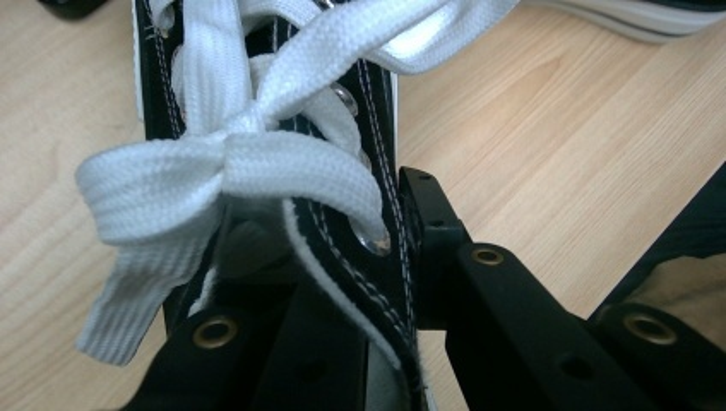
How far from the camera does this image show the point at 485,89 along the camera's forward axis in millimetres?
213

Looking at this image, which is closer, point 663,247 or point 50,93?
point 50,93

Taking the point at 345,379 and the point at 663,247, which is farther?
the point at 663,247

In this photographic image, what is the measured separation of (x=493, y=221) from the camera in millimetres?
209

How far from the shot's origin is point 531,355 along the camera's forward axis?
52mm

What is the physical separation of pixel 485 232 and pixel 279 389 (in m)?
0.178

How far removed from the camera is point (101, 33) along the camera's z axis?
183 mm

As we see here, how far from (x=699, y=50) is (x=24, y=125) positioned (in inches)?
15.24

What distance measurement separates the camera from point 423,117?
8.13 inches

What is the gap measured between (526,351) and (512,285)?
1.7cm

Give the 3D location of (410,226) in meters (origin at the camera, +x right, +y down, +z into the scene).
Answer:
(0.012, 0.005, 0.093)

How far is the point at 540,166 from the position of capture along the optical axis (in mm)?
216

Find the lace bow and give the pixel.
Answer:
(223, 166)

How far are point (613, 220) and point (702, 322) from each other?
0.319ft

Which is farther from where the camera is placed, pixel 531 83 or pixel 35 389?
pixel 531 83

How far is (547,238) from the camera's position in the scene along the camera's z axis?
0.214 metres

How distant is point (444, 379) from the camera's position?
199 millimetres

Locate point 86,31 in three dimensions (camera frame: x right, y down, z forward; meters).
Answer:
(-0.137, -0.086, 0.182)
